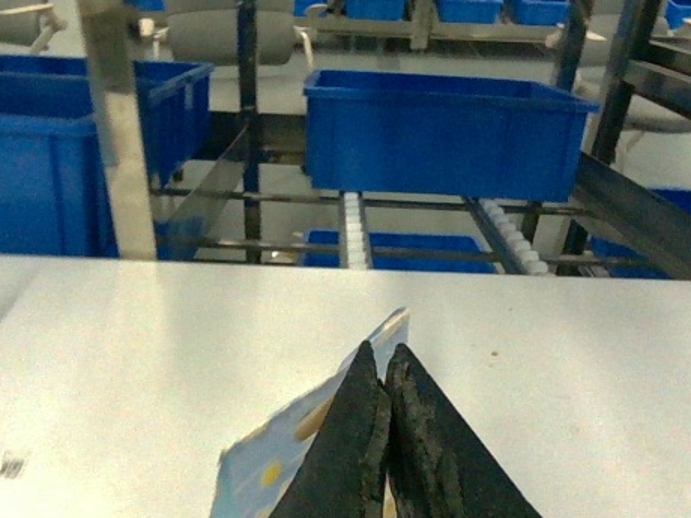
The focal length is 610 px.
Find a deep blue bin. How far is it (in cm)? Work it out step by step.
Position in the image: (379, 149)
Edge pixels: (307, 128), (580, 142)
Span in pixels = √((580 − 307)² + (142 − 128)²) = 273 px
True span ≈ 42.8 cm
Depth = focal length × true span / span in pixels = 610 × 42.8 / 273 = 95.6 cm
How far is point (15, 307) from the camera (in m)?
0.54
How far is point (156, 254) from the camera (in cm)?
60.5
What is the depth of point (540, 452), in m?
0.43
